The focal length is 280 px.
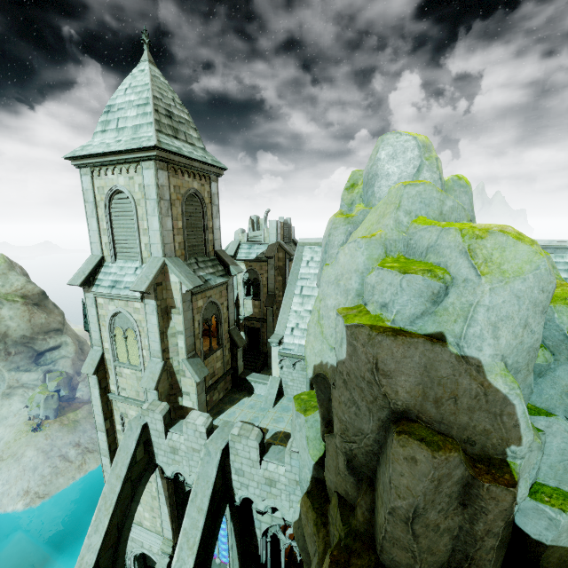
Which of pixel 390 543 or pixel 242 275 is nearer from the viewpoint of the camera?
pixel 390 543

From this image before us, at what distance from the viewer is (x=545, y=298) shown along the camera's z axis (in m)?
4.97

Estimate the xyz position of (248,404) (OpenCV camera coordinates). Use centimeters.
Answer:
(-211, 724, 1711)

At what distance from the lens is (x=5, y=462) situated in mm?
43281

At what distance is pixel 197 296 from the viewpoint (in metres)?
14.9

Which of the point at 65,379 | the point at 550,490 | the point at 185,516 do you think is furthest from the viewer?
the point at 65,379

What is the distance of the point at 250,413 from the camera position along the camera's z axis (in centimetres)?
1630

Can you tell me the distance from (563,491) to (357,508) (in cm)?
436

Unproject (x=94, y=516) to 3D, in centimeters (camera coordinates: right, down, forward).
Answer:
(-793, 975, 1189)

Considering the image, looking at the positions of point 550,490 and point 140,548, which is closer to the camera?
point 550,490

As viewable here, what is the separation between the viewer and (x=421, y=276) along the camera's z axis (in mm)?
5430

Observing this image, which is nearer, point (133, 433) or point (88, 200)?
point (133, 433)

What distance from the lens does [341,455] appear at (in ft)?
23.8

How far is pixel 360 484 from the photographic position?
23.0 feet

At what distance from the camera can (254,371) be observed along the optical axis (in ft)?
90.7

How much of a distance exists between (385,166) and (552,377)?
23.7 feet

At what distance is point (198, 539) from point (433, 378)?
433 inches

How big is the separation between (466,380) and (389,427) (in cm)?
173

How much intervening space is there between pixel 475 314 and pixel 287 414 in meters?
13.5

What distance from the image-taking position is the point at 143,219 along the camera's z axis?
13664 millimetres

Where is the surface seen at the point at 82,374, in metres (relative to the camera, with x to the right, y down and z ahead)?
(-41.10, 18.52, 57.81)

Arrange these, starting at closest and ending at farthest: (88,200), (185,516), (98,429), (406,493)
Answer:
(406,493), (185,516), (88,200), (98,429)

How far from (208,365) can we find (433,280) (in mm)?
13833
